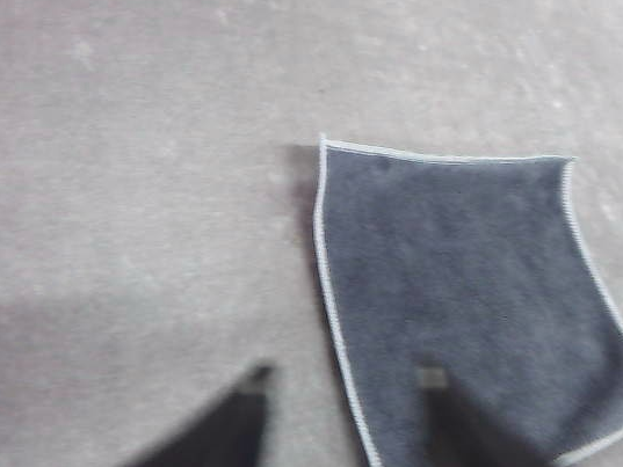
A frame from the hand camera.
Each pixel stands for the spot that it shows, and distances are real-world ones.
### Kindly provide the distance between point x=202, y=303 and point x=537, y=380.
They're about 22.9 cm apart.

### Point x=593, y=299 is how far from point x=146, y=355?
Somewhere around 33.6 cm.

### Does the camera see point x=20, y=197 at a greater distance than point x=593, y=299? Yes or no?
No

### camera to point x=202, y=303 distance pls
The depth is 29.0 cm.

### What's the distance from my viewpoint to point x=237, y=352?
About 28.4 cm.

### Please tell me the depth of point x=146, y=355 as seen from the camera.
I'd say 26.7 cm.

